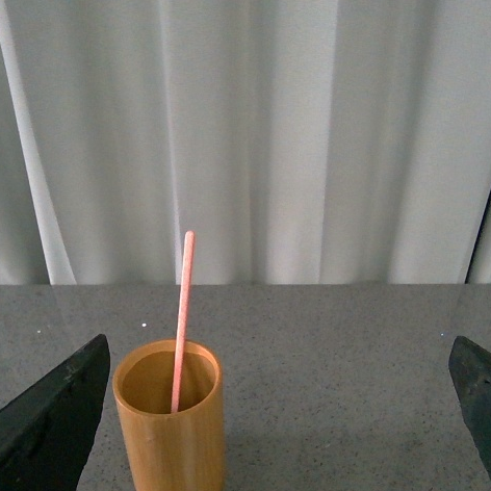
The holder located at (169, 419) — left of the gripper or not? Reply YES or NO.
YES
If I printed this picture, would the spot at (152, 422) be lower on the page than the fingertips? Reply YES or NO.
YES.
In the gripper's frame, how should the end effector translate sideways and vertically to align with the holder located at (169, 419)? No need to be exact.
It's 0.05 m to the left and 0.16 m down.
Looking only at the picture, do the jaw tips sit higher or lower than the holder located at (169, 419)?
In the picture, the jaw tips appear higher than the holder located at (169, 419).
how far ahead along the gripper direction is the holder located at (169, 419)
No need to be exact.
That'd be 0.10 m.
